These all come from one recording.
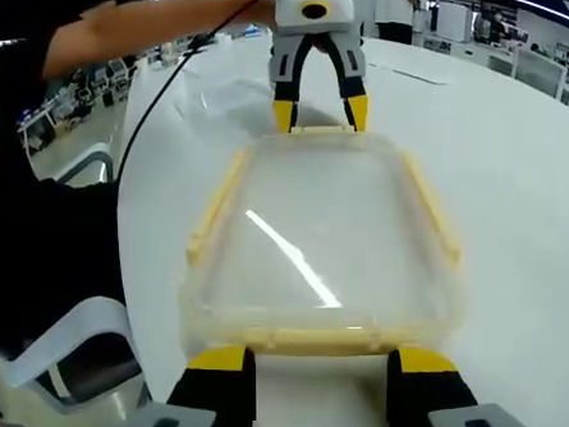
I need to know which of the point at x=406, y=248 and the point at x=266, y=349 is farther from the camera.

the point at x=406, y=248

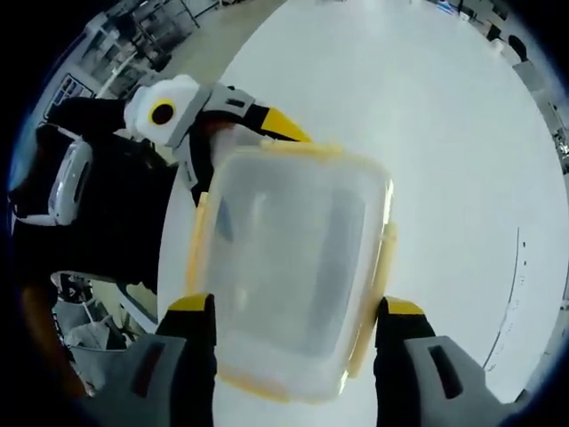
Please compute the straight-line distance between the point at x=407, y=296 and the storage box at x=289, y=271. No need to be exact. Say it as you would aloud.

one hundred thirty-two millimetres

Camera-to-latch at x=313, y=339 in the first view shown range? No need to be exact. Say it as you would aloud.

ninety-eight millimetres

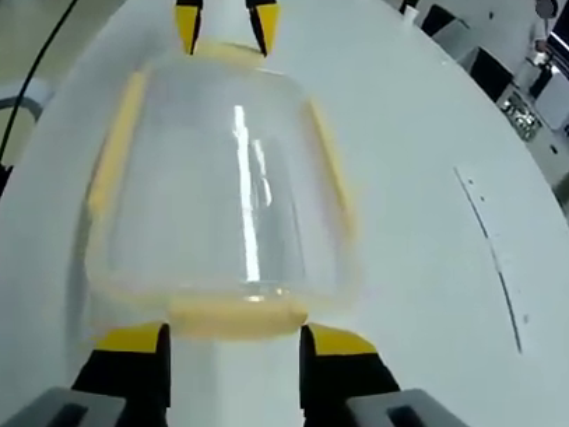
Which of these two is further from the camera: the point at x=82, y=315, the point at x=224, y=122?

the point at x=224, y=122

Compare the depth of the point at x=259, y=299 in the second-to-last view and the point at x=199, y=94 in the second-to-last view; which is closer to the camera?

the point at x=199, y=94 in the second-to-last view

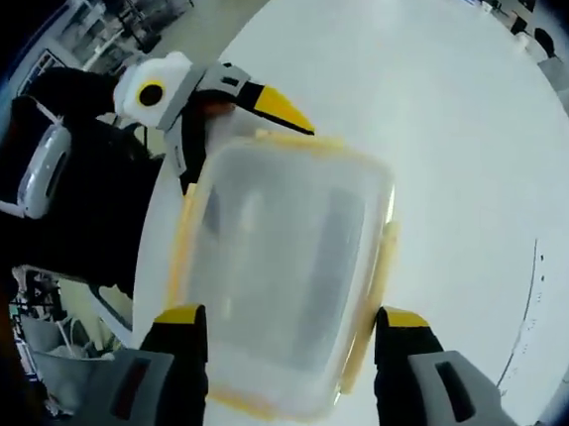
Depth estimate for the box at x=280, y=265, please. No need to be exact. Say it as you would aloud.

one hundred ninety-five millimetres

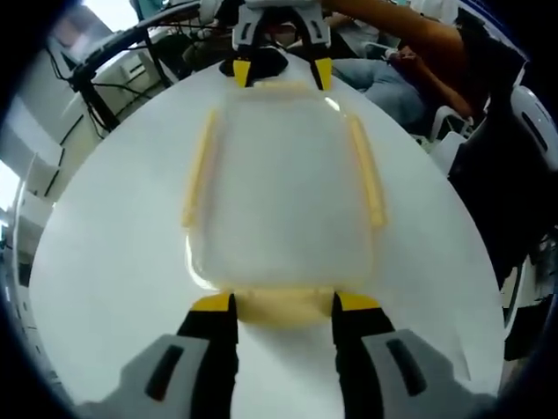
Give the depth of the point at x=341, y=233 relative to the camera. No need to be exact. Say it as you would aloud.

one hundred thirty-five millimetres

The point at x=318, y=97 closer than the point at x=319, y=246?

no

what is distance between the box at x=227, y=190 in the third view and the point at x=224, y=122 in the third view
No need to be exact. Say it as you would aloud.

eighty-two millimetres

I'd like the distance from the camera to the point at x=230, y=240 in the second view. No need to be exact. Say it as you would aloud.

two hundred five millimetres

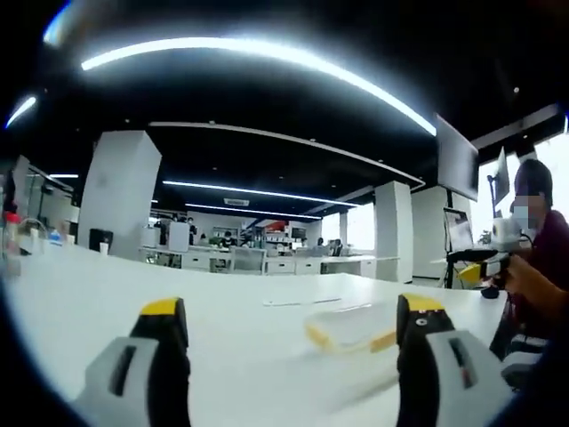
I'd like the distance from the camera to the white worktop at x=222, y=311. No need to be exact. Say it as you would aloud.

four hundred forty-nine millimetres

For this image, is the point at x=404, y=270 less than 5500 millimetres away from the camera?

yes

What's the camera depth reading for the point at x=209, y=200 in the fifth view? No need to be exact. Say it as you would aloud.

one hundred forty-eight millimetres

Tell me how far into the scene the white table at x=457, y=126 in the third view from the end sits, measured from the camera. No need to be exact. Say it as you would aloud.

one hundred eighty-eight millimetres

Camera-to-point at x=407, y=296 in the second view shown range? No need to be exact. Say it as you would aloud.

one hundred sixty-three millimetres

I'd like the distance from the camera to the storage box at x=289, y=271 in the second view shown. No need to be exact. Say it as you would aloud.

one hundred ninety-one millimetres

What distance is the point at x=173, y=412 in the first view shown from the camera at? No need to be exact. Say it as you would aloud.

fifty-five millimetres

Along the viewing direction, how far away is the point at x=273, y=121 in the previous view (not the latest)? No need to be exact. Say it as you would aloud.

one hundred seventy-six millimetres

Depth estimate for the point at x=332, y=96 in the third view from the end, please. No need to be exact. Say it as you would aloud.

two hundred twenty-seven millimetres

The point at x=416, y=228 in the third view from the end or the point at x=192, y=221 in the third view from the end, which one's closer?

the point at x=192, y=221 in the third view from the end

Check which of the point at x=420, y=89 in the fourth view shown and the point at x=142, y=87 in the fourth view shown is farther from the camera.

the point at x=420, y=89 in the fourth view shown

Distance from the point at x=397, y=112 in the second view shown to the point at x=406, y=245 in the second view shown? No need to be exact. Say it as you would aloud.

one hundred seventy-seven millimetres

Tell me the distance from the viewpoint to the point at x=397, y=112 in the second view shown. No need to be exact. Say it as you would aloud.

one hundred ninety-eight millimetres

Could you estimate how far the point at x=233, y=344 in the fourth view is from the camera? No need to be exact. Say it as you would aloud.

one hundred eighty-five millimetres

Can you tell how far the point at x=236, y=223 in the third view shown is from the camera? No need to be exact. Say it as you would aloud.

two hundred thirty-six millimetres

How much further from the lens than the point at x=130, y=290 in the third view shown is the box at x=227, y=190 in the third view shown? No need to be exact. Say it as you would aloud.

seventy-two millimetres

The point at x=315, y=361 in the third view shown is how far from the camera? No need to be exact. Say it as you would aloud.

eighty-nine millimetres

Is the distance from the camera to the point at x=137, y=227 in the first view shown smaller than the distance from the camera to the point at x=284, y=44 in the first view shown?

yes

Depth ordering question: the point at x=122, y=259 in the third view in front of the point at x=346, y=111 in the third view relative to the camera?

yes

